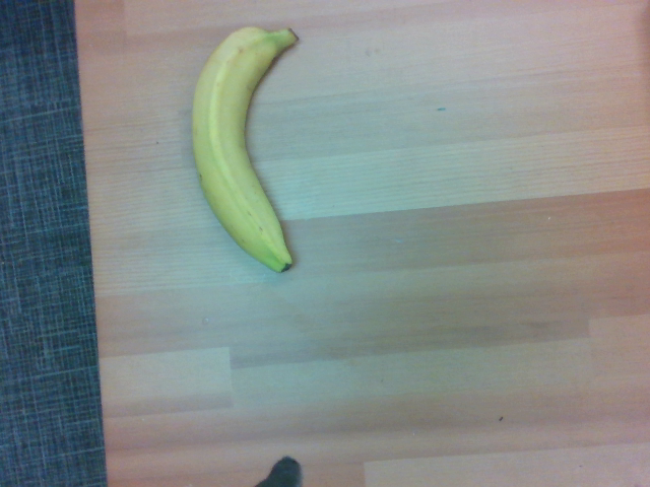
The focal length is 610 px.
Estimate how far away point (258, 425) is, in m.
0.433
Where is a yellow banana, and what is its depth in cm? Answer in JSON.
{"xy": [232, 151], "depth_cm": 42.1}
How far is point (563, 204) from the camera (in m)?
0.432
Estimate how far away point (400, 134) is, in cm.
43.9
